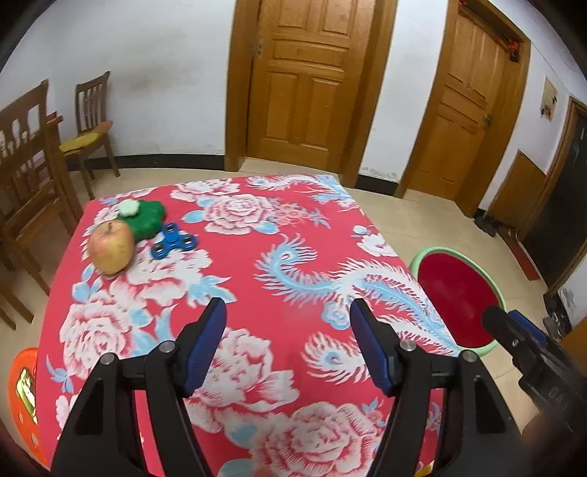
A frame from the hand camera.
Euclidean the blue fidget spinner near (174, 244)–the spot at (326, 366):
25.0 centimeters
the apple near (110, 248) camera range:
21.1 centimeters
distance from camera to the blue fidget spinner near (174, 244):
28.9 centimeters
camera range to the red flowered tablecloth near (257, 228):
34.5 centimeters
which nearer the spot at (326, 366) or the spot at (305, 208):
the spot at (326, 366)
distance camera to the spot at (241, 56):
105.4 centimeters
